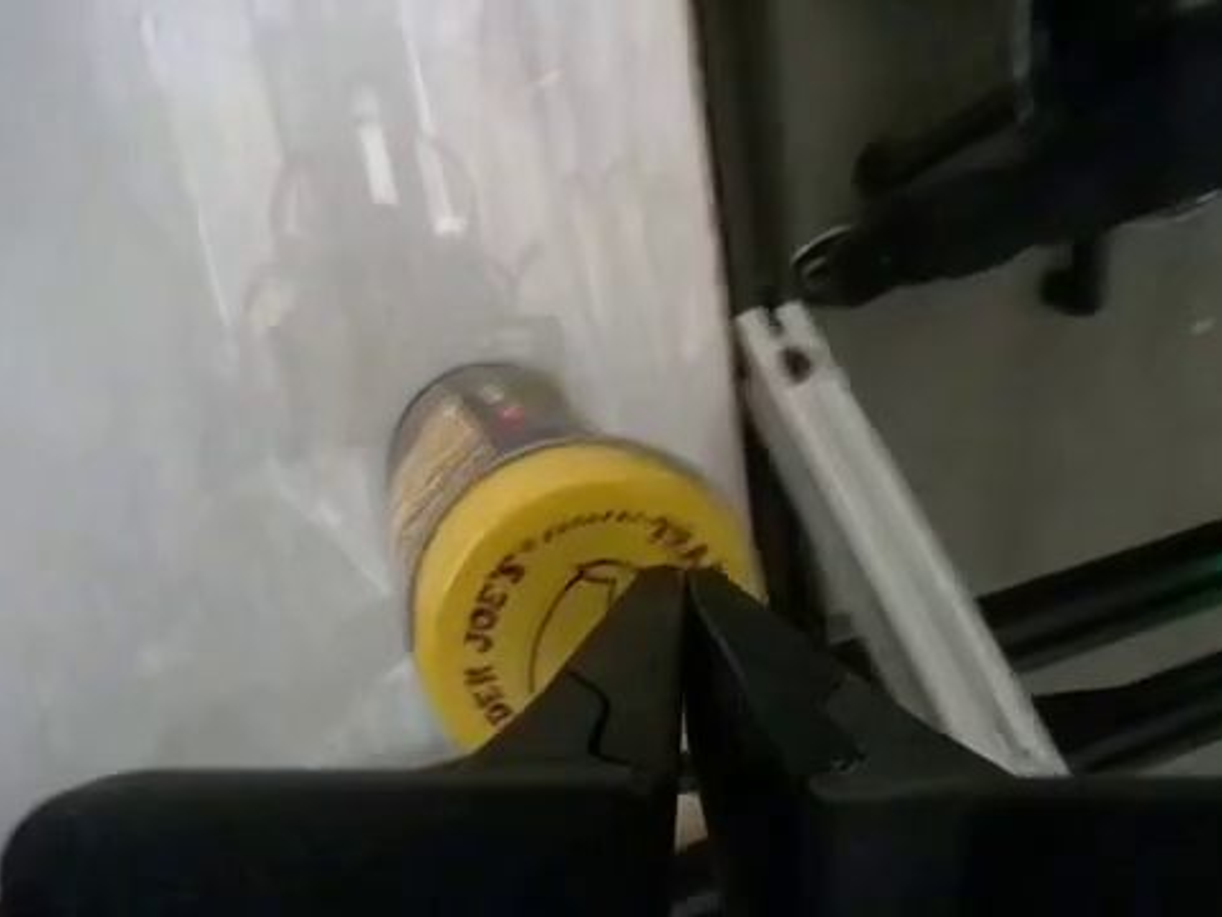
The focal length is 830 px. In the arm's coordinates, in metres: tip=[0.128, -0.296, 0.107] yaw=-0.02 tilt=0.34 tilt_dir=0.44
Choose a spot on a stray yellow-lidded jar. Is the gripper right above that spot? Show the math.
Stray yellow-lidded jar: pixel (553, 574)
Where the gripper would land: (506, 445)
Gap right in the image ~ -0.014 m, ignoring height (the point only appears right of the landing spot because of the viewpoint)
Gap up in the image ~ 0.000 m
Image right, in the arm's axes = (cos(yaw), sin(yaw)) = (cos(-0.02), sin(-0.02)) = (1.000, -0.020)
Image up, in the arm's axes = (-sin(yaw), cos(yaw)) = (0.020, 1.000)
Move = gap right * image right + gap up * image up = -0.014 * (1.000, -0.020) + 0.000 * (0.020, 1.000) = (-0.014, 0.000) m
New position = tip + move = (0.128, -0.296) + (-0.014, 0.000) = (0.114, -0.296) m
Distance to move = sqrt((-0.014)**2 + 0.000**2) = 0.014 m
Lined up (within 0.02 m)? 0.014 < 0.02, so yes
